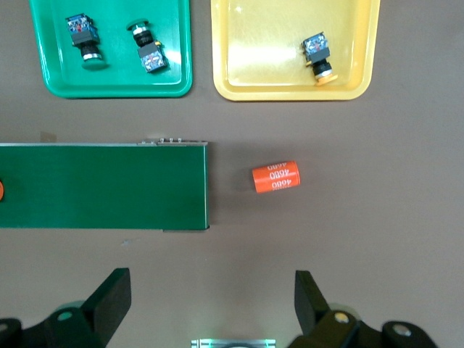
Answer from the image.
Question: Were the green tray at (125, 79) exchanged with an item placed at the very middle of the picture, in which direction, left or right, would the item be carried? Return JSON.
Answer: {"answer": "left"}

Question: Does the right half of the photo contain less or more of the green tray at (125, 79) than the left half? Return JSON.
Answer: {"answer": "less"}

